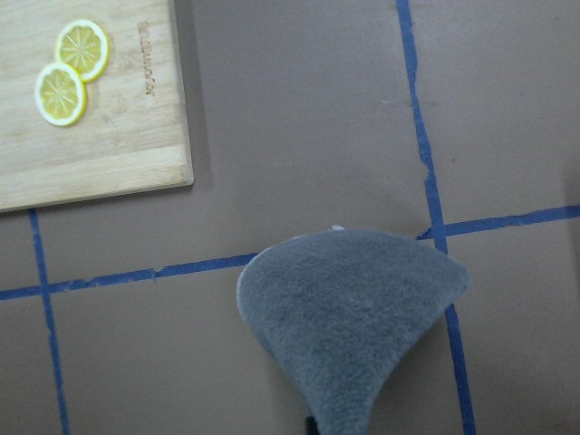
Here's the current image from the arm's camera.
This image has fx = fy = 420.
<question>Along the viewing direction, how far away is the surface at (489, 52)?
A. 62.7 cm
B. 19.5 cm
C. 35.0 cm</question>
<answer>C</answer>
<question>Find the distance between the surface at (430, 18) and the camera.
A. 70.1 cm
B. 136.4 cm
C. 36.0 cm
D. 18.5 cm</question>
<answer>C</answer>
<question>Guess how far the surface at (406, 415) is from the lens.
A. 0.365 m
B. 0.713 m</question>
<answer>A</answer>
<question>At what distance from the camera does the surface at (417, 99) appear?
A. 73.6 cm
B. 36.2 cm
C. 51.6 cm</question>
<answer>B</answer>
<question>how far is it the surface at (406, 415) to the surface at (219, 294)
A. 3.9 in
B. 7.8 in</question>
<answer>B</answer>
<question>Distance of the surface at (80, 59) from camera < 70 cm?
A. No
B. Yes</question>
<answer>B</answer>
